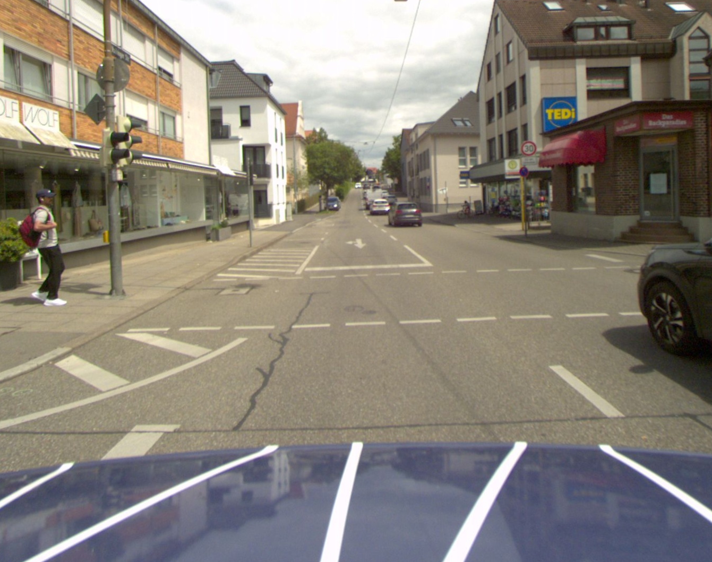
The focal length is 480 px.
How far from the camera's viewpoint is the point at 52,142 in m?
9.41

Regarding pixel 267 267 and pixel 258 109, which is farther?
pixel 258 109

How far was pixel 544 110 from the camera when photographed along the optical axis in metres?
27.1

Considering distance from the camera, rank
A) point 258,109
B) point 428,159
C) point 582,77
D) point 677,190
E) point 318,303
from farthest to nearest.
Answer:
point 428,159 → point 258,109 → point 582,77 → point 677,190 → point 318,303

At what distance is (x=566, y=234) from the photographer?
1843 centimetres

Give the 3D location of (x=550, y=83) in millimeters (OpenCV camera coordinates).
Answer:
(11558, -11600, 26965)

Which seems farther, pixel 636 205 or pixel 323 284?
pixel 636 205

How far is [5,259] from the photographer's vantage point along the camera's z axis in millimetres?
8284

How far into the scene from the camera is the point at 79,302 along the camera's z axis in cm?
857

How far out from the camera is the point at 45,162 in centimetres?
1043

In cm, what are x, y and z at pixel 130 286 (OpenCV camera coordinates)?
(-457, 8, 999)

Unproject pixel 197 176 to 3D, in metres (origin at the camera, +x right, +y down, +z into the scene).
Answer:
(-6.79, -4.51, 20.42)

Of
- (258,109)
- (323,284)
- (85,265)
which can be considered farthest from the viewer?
(258,109)

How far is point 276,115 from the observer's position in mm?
38041

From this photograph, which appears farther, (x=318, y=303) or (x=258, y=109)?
(x=258, y=109)

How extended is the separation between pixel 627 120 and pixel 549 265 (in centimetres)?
553

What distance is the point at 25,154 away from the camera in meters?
9.01

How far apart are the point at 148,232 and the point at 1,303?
301 inches

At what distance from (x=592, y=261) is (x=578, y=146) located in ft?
16.5

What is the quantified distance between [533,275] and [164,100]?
18758 mm

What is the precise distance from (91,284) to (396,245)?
10.8 meters

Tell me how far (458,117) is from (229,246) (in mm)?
38410

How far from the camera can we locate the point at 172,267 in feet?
42.4
